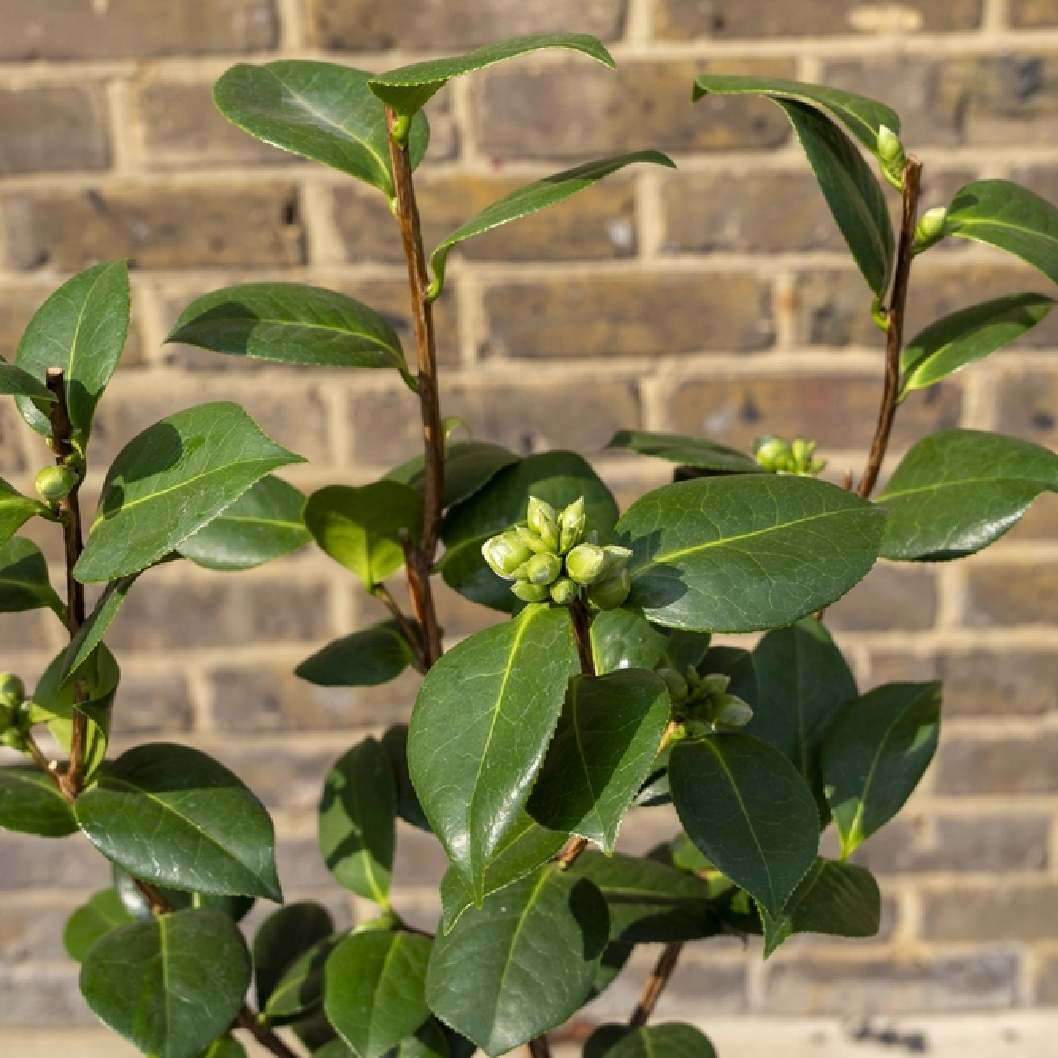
Does the cluster of flower buds located at (559, 559) stretch wider than 9 centimeters?
No.

Does the green leaf located at (487, 732) stretch wider than 7 centimeters?
No.

How far is the green leaf located at (487, 732) from me, looking through this camera?
53.8 centimeters.

What does the plant stem located at (429, 397) measure across?
0.7 centimeters.

Order the brick located at (619, 111) and the plant stem located at (429, 397) by distance to the camera: which is closest?
The plant stem.

